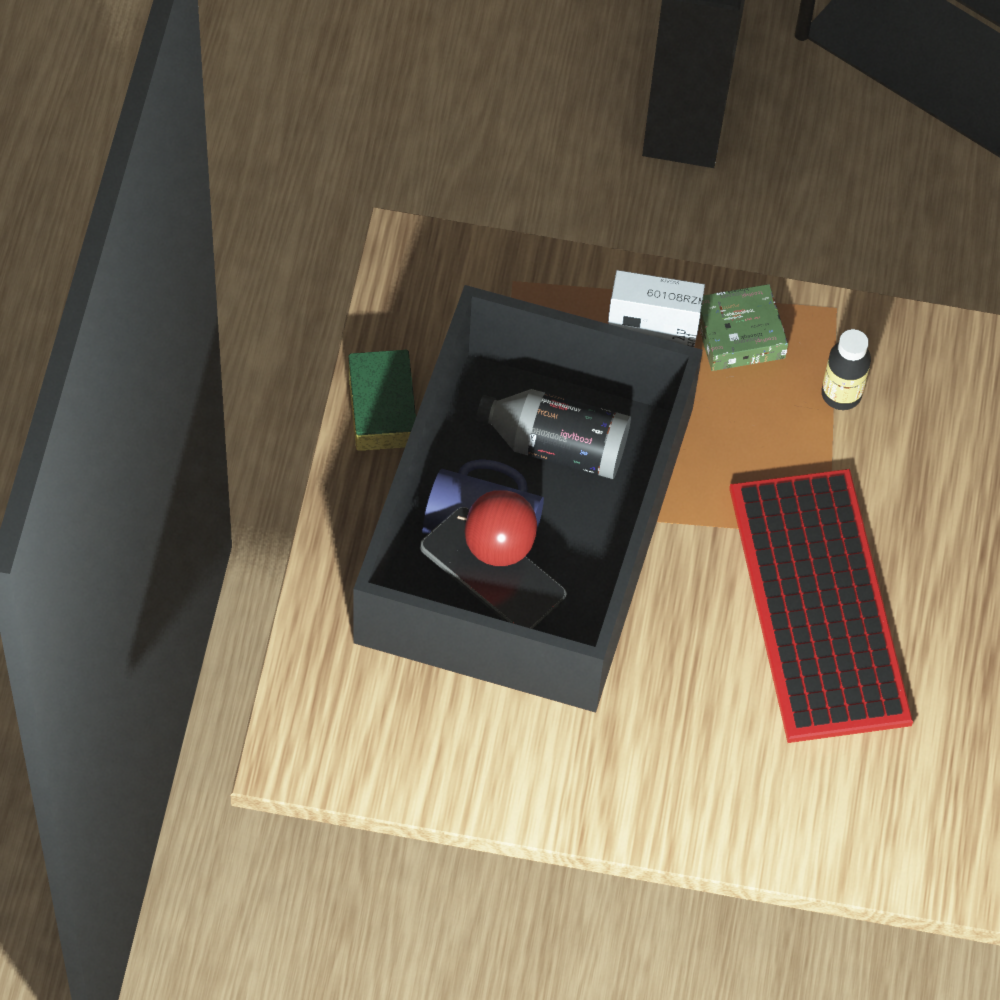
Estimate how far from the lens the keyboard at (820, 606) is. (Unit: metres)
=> 3.57
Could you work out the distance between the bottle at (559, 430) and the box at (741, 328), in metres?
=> 0.25
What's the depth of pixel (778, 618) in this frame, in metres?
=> 3.56
